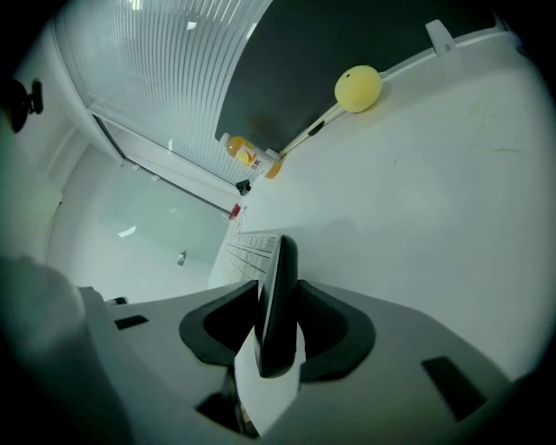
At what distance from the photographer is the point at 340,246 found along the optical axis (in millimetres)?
114

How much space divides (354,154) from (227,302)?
19.7 centimetres

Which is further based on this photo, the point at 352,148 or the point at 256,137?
the point at 256,137

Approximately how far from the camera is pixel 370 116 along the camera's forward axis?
134 mm

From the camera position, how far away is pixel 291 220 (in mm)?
202

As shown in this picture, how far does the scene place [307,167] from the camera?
22.9 centimetres

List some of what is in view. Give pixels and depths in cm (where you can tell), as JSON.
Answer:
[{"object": "mouse", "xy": [281, 304], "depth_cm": 9.0}, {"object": "keyboard", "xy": [251, 248]}]

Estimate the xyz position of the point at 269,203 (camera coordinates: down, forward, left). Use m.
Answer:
(-0.041, 0.316, 0.022)

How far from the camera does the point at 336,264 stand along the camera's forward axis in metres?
0.108

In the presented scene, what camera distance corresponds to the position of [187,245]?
4.347 feet

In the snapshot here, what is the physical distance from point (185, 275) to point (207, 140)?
1518 millimetres

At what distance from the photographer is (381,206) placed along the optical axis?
3.65 inches

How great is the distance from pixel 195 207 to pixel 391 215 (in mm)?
1681

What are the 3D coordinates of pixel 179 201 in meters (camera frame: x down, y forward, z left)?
(-0.222, 1.295, 1.143)

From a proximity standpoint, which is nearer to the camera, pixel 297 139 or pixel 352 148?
pixel 352 148

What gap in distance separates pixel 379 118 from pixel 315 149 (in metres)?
0.127

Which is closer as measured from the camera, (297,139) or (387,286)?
(387,286)

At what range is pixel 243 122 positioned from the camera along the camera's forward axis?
313 mm
